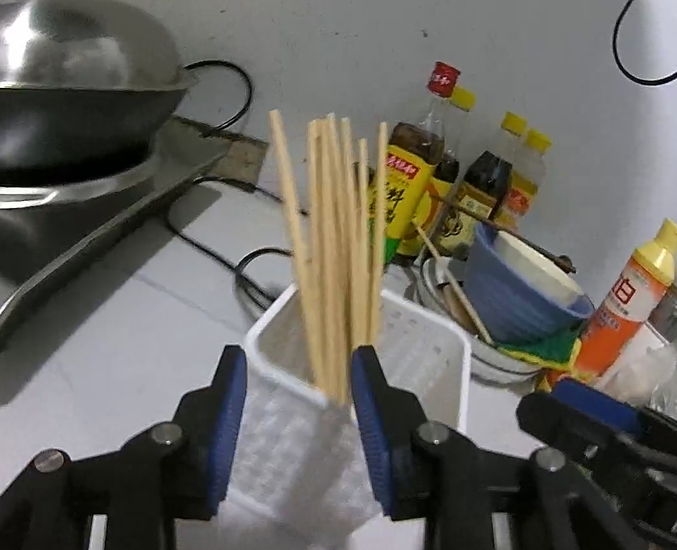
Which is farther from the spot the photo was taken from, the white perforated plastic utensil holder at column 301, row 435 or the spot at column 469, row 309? spot at column 469, row 309
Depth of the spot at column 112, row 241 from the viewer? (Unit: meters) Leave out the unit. 0.311
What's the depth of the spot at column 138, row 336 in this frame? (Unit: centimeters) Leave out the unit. 27.7
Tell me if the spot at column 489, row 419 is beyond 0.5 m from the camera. no
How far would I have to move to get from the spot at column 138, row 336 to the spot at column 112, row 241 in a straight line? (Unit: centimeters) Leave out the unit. 9.8
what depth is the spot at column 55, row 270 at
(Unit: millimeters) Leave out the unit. 197
